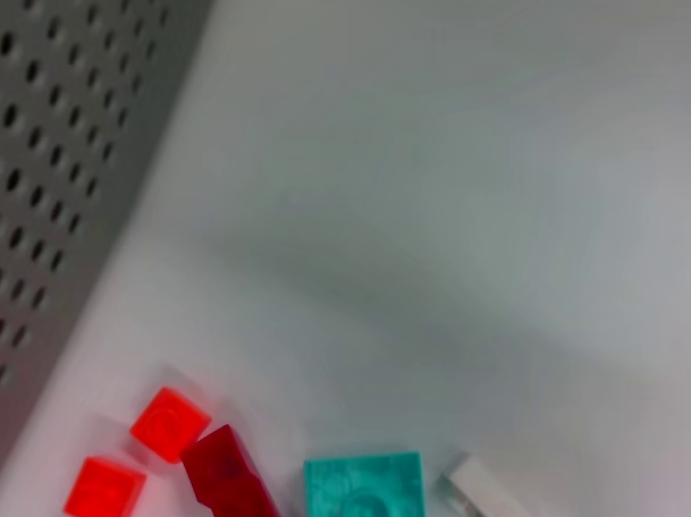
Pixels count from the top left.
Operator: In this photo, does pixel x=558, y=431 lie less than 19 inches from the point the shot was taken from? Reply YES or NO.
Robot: YES
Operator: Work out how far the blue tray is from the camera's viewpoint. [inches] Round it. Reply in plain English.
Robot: I can't spot any blue tray.
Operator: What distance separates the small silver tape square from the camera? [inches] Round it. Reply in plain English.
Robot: I don't see a small silver tape square.
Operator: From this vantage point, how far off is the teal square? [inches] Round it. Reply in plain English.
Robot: The camera is 7 inches from the teal square.
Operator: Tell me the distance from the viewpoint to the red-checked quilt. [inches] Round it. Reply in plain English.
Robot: I can't answer that: there isn't a red-checked quilt in the photo.
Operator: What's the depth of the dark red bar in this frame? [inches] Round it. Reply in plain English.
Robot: The depth is 7 inches.
